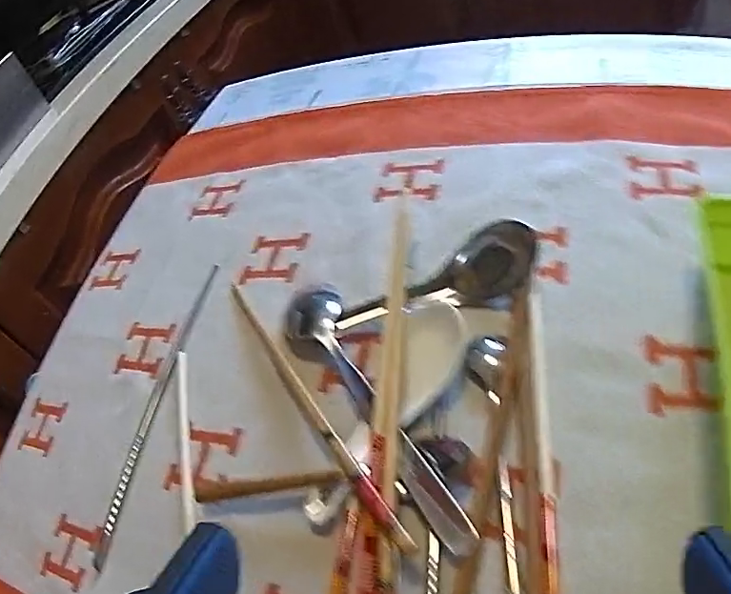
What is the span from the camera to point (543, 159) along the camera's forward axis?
0.383m

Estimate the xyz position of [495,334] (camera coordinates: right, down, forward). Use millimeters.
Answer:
(68, 19, 304)

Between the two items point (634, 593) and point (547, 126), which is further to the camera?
point (547, 126)

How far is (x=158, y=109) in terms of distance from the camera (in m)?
0.712

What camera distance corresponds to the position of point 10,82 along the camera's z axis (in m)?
0.535

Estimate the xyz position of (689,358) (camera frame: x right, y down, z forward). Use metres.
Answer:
(0.159, 0.027, 0.256)

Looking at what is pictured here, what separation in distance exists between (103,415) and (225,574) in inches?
12.74

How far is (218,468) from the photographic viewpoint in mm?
314

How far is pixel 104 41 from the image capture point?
2.261ft

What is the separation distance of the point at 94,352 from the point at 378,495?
286mm

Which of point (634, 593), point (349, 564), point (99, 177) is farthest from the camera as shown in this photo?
point (99, 177)

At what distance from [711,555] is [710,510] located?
162mm

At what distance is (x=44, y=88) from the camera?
63.3 centimetres

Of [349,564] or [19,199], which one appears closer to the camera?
[349,564]

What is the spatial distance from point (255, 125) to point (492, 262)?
1.107ft

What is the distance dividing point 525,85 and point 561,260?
20.9cm

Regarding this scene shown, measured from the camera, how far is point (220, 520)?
292 mm

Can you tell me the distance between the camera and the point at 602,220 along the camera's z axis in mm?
332

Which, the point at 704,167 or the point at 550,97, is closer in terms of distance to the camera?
the point at 704,167

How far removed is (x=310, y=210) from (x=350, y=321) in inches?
5.18

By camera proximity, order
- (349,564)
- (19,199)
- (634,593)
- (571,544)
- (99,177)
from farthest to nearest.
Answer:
(99,177) > (19,199) > (349,564) > (571,544) > (634,593)

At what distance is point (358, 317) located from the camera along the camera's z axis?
330 mm

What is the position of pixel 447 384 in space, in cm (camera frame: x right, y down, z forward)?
(4.0, 4.2, 27.9)
